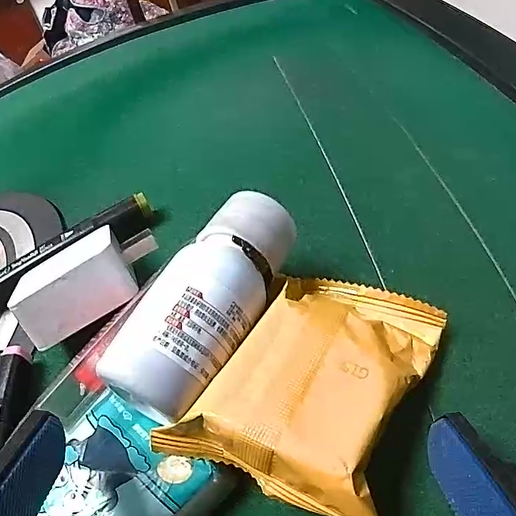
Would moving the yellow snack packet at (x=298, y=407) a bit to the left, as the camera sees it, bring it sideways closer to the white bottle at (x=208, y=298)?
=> yes
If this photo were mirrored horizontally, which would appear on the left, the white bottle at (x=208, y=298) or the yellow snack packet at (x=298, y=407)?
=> the yellow snack packet
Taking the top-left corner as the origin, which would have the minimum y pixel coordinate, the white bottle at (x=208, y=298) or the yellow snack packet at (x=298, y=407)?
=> the white bottle
